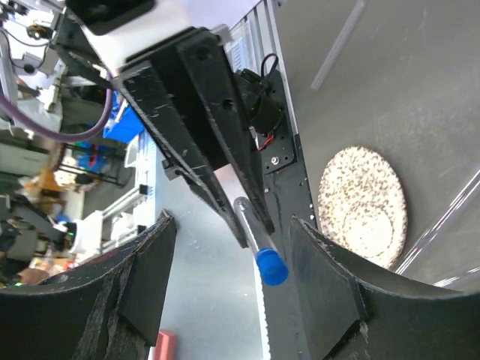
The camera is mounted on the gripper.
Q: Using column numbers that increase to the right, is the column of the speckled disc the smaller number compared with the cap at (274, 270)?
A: no
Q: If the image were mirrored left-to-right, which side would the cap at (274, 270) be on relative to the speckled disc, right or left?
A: right
